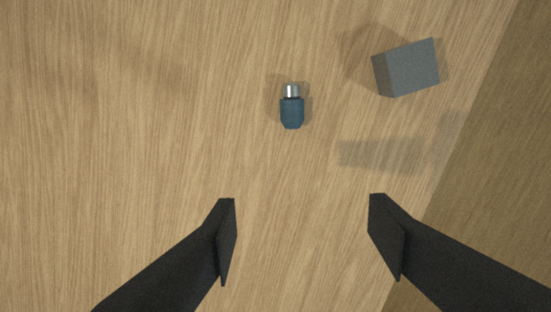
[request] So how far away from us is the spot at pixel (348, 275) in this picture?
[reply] 30.0 centimeters.
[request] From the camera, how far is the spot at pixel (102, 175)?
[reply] 27.3 centimeters.
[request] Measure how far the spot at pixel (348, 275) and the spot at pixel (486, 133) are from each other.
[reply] 121.5 centimeters.
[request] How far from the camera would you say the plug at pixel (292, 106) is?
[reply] 22.7 centimeters.
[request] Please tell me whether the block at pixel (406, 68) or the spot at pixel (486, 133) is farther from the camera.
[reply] The spot at pixel (486, 133).
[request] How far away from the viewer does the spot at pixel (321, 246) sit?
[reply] 29.0 centimeters.
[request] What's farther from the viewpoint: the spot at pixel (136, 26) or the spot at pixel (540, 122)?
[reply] The spot at pixel (540, 122).
